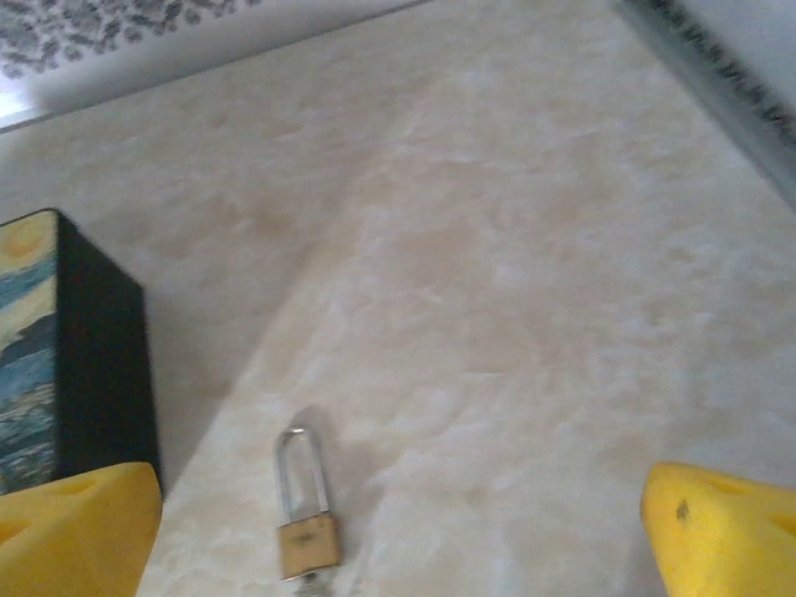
<question>How far above or below the gripper's pointing line is the padlock at (307, 540) in the wrist camera image? (in inches) Positive means down.</question>
<answer>5.6</answer>
<question>Sideways move to line up with the padlock at (307, 540), please. (in inches) Count right as positive.</question>
<answer>-1.8</answer>
<question>How far in front of the tool tip does the padlock at (307, 540) sit along the approach axis, ignoring sideways offset? (in inches)</question>
<answer>4.0</answer>
